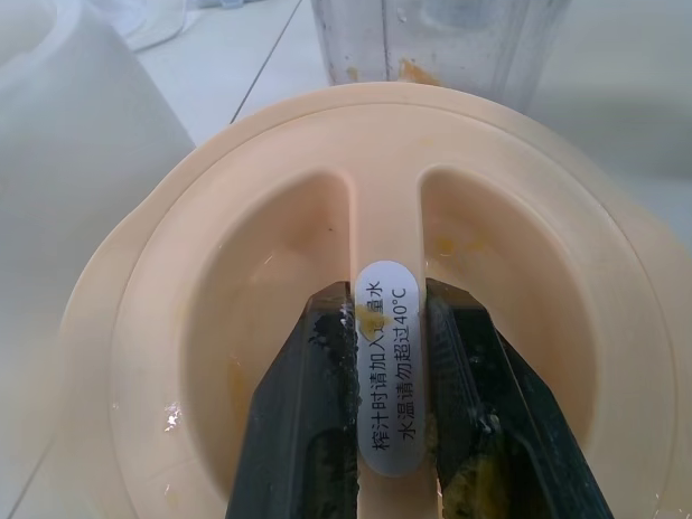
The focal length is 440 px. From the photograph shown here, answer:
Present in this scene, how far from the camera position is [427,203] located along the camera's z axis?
4.44 inches

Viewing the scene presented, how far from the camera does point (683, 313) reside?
95 mm

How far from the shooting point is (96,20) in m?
0.145

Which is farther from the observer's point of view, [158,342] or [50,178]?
[50,178]

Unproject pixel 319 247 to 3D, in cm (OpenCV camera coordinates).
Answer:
(-0.7, -0.3, 11.5)

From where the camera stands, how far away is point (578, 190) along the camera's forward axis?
0.108 metres

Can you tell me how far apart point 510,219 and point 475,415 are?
0.062 m

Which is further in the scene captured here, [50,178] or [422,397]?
[50,178]

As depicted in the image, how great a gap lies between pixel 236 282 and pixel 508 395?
0.230 feet

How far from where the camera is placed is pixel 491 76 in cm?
18.8

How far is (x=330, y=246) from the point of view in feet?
0.376

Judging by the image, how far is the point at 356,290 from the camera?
8.9cm

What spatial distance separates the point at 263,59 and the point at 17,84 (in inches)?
12.30

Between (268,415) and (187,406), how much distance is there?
0.036 meters

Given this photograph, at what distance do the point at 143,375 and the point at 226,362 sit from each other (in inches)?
0.77

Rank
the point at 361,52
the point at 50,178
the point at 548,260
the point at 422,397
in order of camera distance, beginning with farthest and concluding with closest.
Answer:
the point at 361,52
the point at 50,178
the point at 548,260
the point at 422,397

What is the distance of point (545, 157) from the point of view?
0.113 m

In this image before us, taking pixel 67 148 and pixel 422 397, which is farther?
pixel 67 148

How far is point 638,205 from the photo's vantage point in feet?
0.350

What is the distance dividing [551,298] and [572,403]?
0.080 feet

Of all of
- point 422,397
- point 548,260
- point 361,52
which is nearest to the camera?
point 422,397

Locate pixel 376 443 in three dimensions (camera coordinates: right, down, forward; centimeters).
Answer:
(0.5, 3.3, 7.8)

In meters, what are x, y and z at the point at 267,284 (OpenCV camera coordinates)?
(-0.021, 0.007, 0.115)
